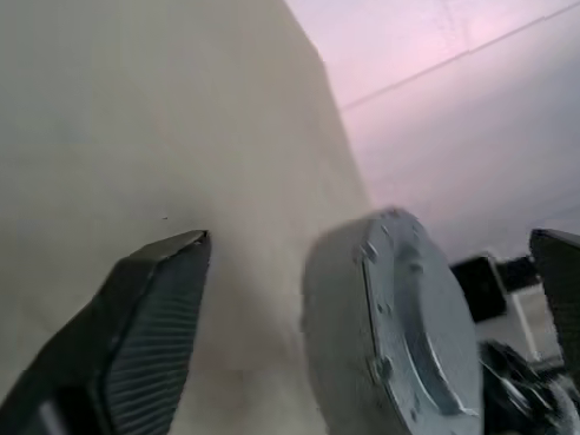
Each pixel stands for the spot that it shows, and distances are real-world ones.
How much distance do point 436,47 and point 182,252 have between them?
82.9 centimetres

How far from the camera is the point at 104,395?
0.197ft

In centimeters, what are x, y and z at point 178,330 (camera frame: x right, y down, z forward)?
(-1.9, 2.0, 8.3)

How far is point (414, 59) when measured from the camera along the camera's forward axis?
2.677 ft

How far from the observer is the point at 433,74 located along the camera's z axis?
837 mm

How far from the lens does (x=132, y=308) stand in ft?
0.220

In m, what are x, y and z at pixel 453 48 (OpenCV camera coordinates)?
(0.292, -0.302, 0.802)

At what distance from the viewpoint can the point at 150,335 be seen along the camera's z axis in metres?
0.071

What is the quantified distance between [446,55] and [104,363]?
869mm

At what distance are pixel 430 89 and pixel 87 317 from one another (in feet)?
2.894

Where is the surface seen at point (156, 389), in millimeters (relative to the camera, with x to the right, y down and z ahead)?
(-21, 27, 74)

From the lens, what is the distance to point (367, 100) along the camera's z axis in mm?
865

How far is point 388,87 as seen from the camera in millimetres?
849

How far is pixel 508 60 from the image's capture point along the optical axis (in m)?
0.819

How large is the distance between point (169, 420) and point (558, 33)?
93.7cm

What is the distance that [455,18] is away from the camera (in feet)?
2.505

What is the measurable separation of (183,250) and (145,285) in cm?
1.7
